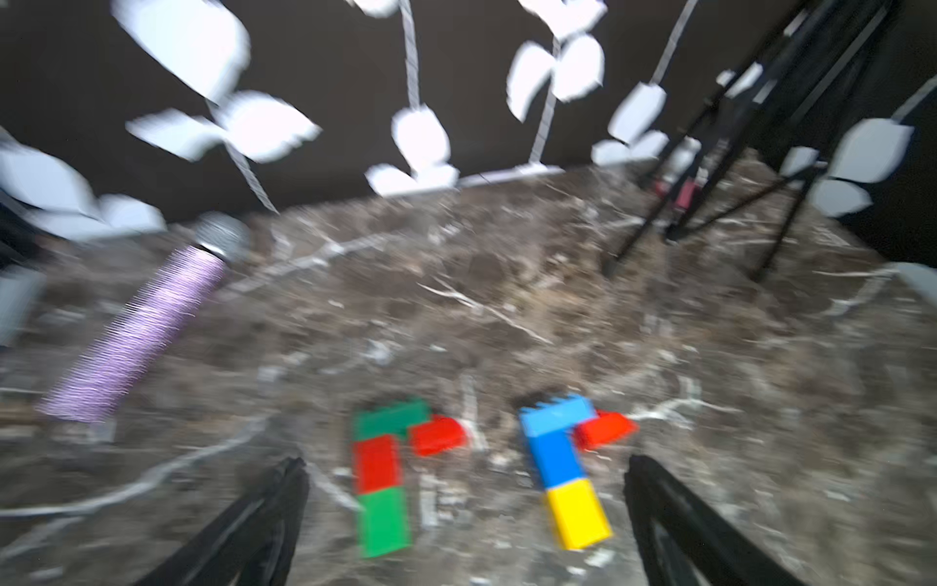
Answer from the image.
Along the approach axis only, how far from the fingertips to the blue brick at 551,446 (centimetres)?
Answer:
13.5cm.
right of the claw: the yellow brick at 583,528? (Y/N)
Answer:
Y.
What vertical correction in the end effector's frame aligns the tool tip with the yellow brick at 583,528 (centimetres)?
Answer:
Down 18.4cm.
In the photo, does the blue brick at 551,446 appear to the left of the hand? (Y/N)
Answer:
N.
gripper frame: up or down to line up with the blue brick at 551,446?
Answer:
Down.
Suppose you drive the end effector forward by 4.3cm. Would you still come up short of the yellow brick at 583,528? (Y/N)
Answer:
Y.
